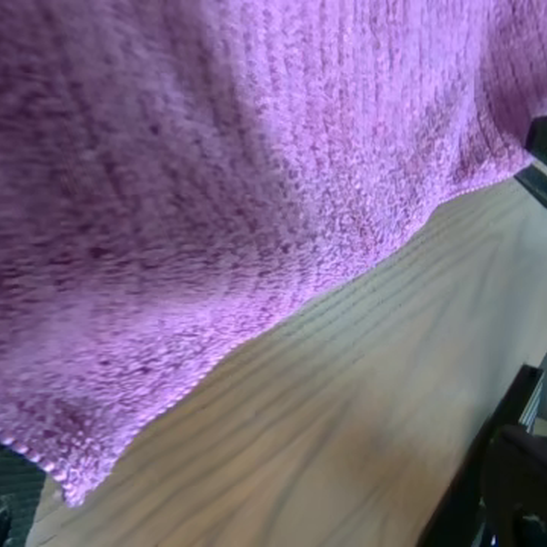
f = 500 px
[request] Up or down in my own frame, to aim at the purple cloth at pixel (111, 172)?
[reply] Up, in the camera frame.
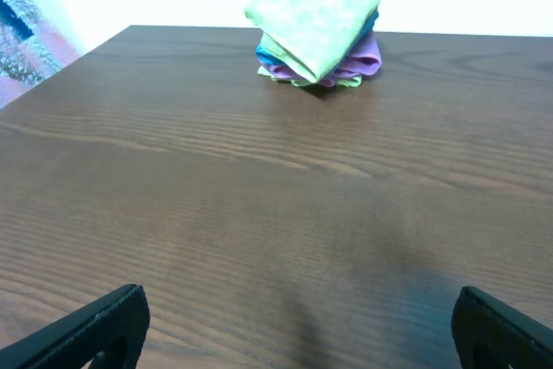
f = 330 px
[request] Up or down in my own frame, to aim at the purple cloth at pixel (362, 62)?
[reply] Up, in the camera frame.
